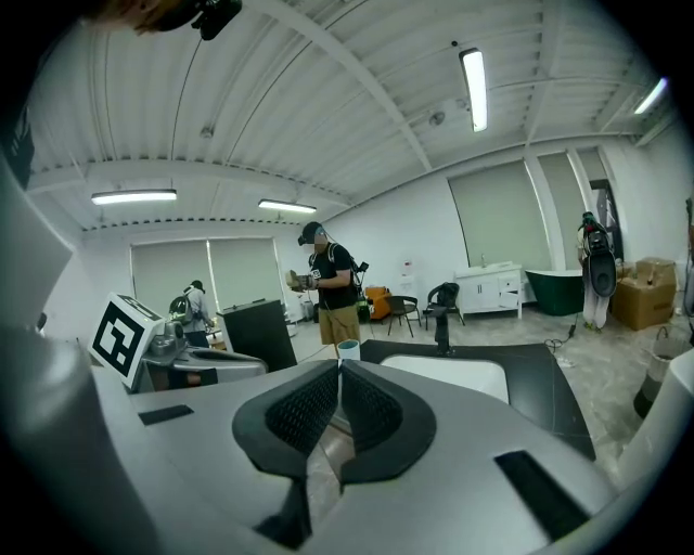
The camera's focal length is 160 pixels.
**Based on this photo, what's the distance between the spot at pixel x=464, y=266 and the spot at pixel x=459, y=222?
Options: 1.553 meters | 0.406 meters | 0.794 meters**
0.794 meters

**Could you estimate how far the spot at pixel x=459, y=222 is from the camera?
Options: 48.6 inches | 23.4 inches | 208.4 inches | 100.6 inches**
100.6 inches

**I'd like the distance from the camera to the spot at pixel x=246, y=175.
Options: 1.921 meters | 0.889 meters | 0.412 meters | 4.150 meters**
1.921 meters

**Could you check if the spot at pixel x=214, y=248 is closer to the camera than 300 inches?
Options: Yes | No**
Yes

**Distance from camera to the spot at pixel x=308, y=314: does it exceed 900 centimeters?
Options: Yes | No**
No

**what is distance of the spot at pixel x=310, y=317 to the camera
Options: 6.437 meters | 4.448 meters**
4.448 meters

